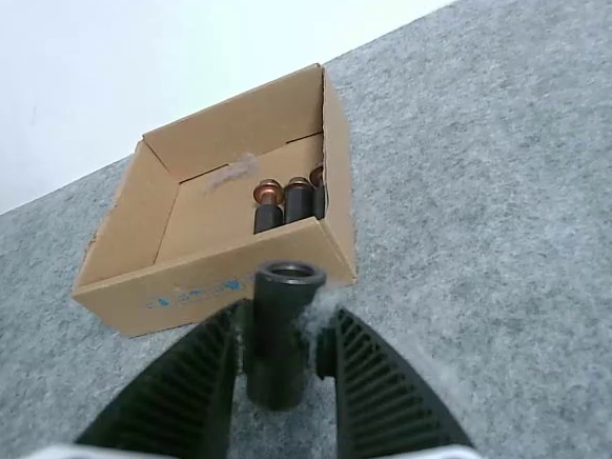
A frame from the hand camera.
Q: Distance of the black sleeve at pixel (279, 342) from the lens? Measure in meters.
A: 0.124
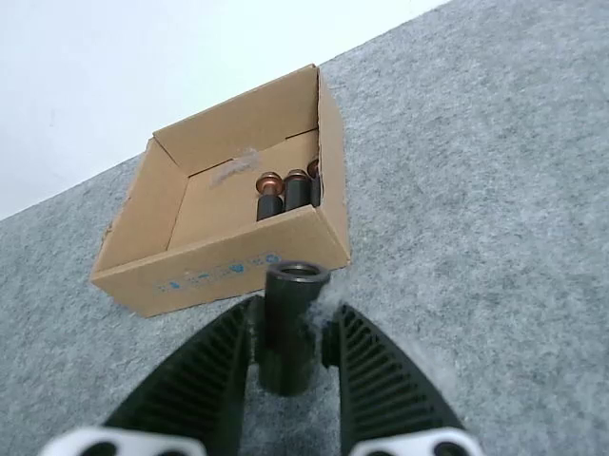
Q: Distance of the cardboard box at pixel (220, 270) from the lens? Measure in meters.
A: 0.242
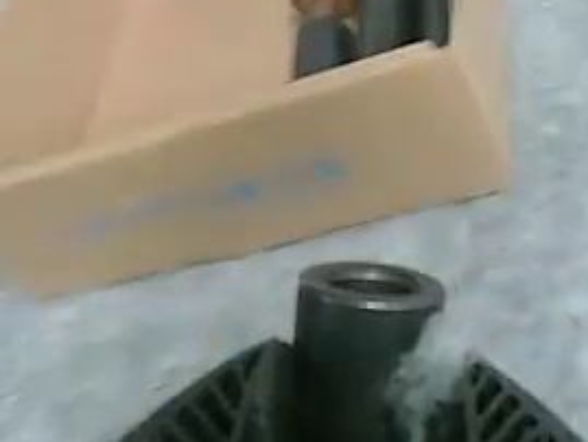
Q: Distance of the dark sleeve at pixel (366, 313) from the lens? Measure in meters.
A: 0.121
